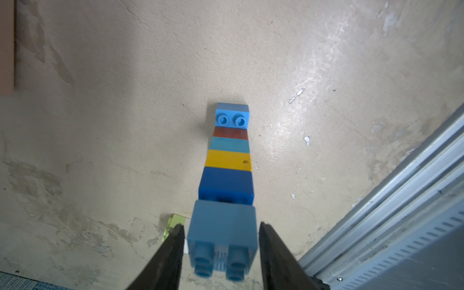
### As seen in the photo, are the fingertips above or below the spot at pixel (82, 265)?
above

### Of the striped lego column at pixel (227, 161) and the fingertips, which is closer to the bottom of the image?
the fingertips

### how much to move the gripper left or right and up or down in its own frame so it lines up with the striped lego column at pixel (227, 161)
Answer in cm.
right 0.2 centimeters, up 2.7 centimeters

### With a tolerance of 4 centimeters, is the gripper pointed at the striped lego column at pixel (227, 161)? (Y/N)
Y

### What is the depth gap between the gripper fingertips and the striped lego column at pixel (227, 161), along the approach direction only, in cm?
3.1 centimeters

